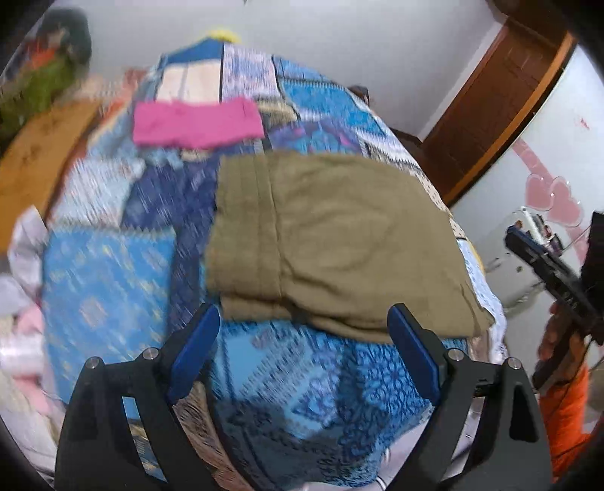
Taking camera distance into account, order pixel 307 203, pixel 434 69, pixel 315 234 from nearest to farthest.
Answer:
pixel 315 234, pixel 307 203, pixel 434 69

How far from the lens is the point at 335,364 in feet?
0.45

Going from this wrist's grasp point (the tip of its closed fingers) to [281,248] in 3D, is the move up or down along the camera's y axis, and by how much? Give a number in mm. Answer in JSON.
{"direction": "up", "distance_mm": 31}

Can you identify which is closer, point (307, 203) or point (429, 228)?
point (307, 203)

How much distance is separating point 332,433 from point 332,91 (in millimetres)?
763

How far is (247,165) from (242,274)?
125 millimetres

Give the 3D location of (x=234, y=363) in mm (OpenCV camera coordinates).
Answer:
(-44, 77, 130)

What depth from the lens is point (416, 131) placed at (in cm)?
209.4

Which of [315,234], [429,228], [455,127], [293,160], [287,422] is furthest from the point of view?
[455,127]

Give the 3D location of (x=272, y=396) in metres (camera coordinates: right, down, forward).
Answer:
(-0.019, 0.093, 0.118)

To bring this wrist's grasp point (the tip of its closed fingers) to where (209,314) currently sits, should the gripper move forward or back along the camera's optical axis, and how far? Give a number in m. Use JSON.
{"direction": "back", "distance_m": 0.035}

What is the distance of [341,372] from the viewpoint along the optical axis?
0.13m

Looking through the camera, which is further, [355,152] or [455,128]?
[455,128]

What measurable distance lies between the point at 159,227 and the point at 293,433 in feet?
0.82

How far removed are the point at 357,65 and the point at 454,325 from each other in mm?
1831

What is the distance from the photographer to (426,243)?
23.4 cm

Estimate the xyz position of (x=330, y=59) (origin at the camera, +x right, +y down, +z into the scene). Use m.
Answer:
(0.191, -1.291, 1.250)

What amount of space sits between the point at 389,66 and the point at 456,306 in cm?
195.1

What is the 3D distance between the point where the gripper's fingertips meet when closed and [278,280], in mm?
25

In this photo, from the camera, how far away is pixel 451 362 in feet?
0.20

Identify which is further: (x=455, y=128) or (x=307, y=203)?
(x=455, y=128)

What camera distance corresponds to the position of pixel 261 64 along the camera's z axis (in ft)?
1.79

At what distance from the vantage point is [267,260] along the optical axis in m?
0.15

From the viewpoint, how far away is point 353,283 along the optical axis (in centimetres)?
16.0

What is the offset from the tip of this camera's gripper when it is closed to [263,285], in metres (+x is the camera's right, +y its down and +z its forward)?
(-0.025, -0.008, 0.015)

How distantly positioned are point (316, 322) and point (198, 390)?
93mm

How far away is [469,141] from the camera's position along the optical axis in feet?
5.21
